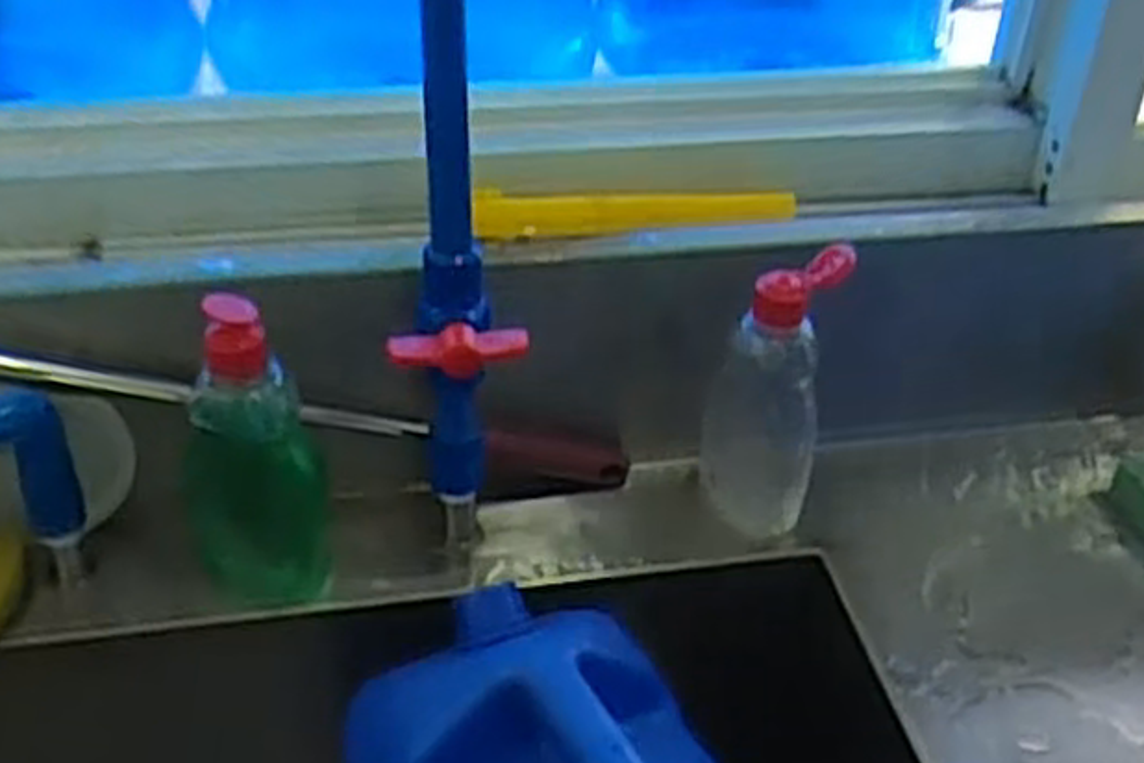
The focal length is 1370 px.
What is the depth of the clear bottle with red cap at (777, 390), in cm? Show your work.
Edges: (824, 248), (760, 540)
Actual span ≈ 16.2 cm
Span in pixels = √((824 - 760)² + (540 - 248)²) = 299 px
Distance = focal length · actual span / span in pixels = 1370 · 16.2 / 299 = 74.2 cm
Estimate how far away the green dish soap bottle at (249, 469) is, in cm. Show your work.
Edges: (251, 299), (258, 605)
Actual span ≈ 15.5 cm
Span in pixels = √((258 - 251)² + (605 - 299)²) = 306 px
Distance = focal length · actual span / span in pixels = 1370 · 15.5 / 306 = 69.4 cm
